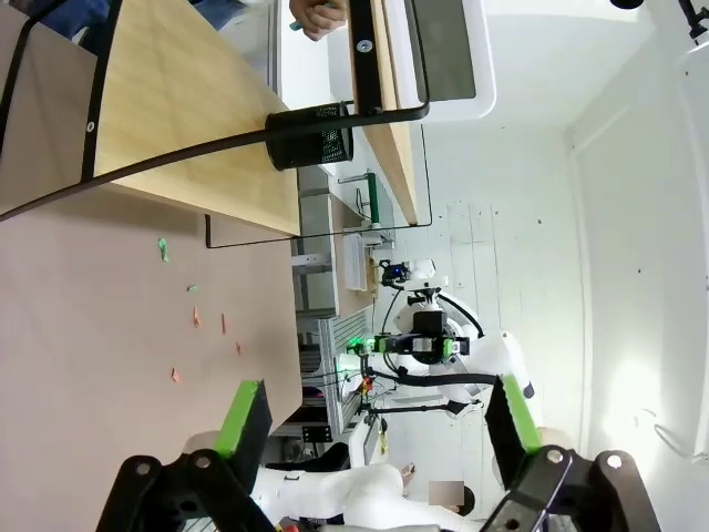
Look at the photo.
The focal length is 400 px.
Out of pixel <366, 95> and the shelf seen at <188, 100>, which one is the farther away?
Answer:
I'd go with the shelf seen at <188, 100>.
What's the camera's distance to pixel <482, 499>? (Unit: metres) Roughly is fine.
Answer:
That's 3.47 metres.
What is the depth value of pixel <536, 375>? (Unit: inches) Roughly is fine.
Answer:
That's 129 inches.
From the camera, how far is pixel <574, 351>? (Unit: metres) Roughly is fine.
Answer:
Around 3.17 metres.
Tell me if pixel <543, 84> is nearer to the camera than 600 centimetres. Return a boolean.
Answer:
true
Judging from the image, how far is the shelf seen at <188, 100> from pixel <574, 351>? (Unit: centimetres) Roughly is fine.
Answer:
It's about 365 centimetres.
